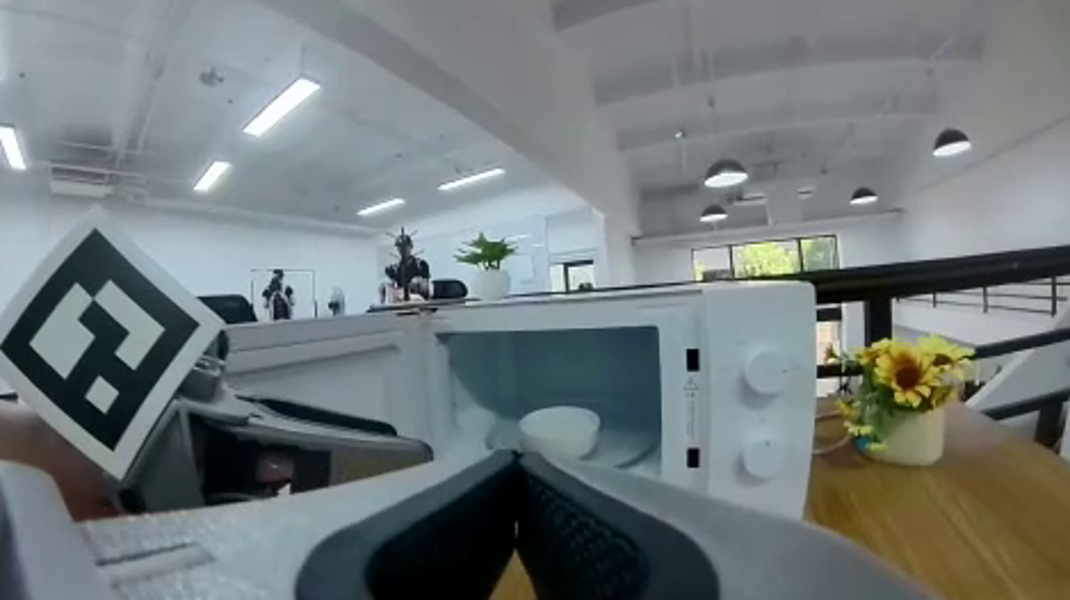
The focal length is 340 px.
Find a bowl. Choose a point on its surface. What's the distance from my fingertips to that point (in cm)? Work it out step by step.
Where the fingertips would meet: at (501, 449), depth ≈ 10.7 cm
Bowl: at (557, 434), depth ≈ 39.4 cm
Ahead = object depth - fingertip depth = 39.4 - 10.7 = 28.7 cm
Right of the fingertips ≈ 4.9 cm
Down from the fingertips ≈ 12.3 cm
Distance = sqrt(ahead^2 + right^2 + down^2) = sqrt(28.7^2 + 4.9^2 + 12.3^2) = 31.6 cm
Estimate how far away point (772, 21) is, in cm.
254.5
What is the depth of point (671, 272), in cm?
557.9
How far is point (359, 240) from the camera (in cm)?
619.5
